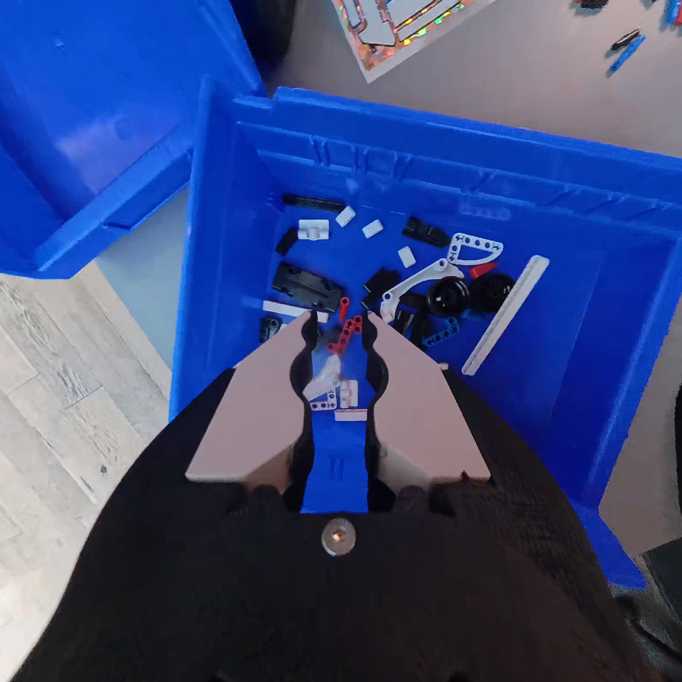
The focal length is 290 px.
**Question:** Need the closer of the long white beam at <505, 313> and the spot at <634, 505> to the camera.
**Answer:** The long white beam at <505, 313> is closer.

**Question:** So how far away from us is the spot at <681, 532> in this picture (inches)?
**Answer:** That's 10.4 inches.

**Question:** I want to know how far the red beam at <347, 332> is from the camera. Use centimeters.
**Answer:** 24.3 centimeters or so.

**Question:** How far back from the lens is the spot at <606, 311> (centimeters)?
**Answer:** It's 21.7 centimeters away.

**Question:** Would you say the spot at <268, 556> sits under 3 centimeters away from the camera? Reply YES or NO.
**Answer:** NO

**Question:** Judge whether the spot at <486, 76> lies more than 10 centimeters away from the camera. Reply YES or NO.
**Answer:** YES

